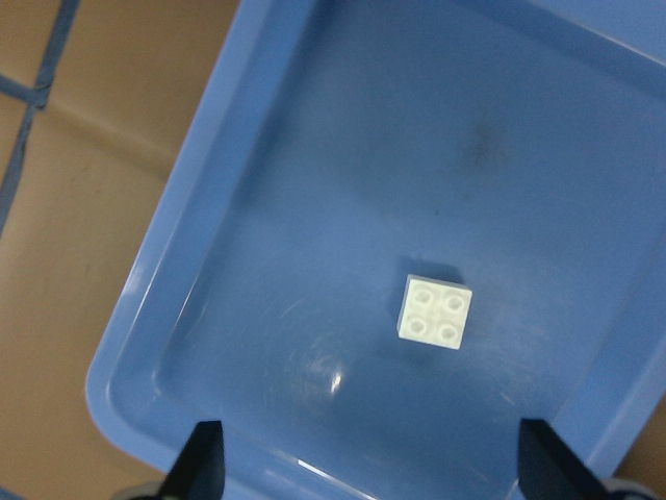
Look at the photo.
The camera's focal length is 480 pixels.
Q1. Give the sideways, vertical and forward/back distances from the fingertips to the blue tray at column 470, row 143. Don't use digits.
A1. Right six centimetres, up eleven centimetres, forward twelve centimetres.

